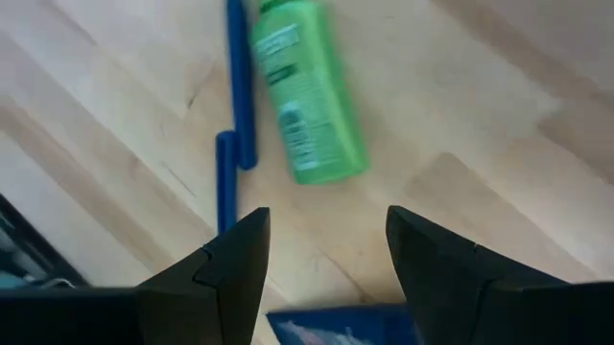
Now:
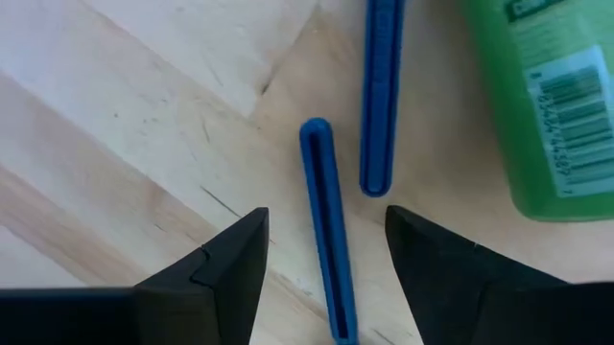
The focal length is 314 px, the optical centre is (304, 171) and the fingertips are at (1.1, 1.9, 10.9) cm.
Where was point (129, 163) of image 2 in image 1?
[120, 139]
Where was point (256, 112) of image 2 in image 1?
[186, 118]
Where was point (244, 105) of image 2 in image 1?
[180, 113]
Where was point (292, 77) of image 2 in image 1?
[203, 99]
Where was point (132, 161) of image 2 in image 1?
[122, 139]
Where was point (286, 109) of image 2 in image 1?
[200, 117]
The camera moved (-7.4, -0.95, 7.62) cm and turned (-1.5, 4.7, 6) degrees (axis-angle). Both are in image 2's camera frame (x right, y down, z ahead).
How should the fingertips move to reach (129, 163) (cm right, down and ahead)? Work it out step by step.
Match in image 1: (120, 139)
Lens distortion: small
Without the rotation = (120, 139) rotated by (1.5, -4.7, -6) degrees = (80, 151)
Shift in x = 80 - 129 = -49 px
Pixels from centre = 80 - 304 = -224 px
Depth = (focal length · move right - pixels from centre · move ahead) / shift = (314 · (-7.4) - (-224) · 7.62) / (-49) = (-2323.6 - (-1706.88)) / (-49) = -616.72 / (-49) = 12.6 cm
Right of the camera = (x - centre x) · depth / focal length = (129 - 304) · 12.6 / 314 = -7.0 cm
Down from the camera = (y - centre y) · depth / focal length = (163 - 171) · 12.6 / 314 = -0.3 cm
From the fingertips = (right, down, depth) - fingertips = (-7.0, -0.3, 12.6) - (1.1, 1.9, 10.9) = (-8.1, -2.2, 1.7) cm
Is that point where the fingertips would close? no
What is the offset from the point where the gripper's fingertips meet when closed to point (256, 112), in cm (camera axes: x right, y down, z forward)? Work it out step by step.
Match in image 1: (186, 118)
Lens distortion: small
Without the rotation = (186, 118) rotated by (1.5, -4.7, -6) degrees = (149, 122)
Shift in x = 149 - 256 = -107 px
Pixels from centre = 149 - 304 = -155 px
Depth = (focal length · move right - pixels from centre · move ahead) / shift = (314 · (-7.4) - (-155) · 7.62) / (-107) = (-2323.6 - (-1181.1)) / (-107) = -1142.5 / (-107) = 10.7 cm
Right of the camera = (x - centre x) · depth / focal length = (256 - 304) · 10.7 / 314 = -1.6 cm
Down from the camera = (y - centre y) · depth / focal length = (112 - 171) · 10.7 / 314 = -2.0 cm
From the fingertips = (right, down, depth) - fingertips = (-1.6, -2.0, 10.7) - (1.1, 1.9, 10.9) = (-2.7, -3.9, -0.2) cm
Is that point where the fingertips would close? no
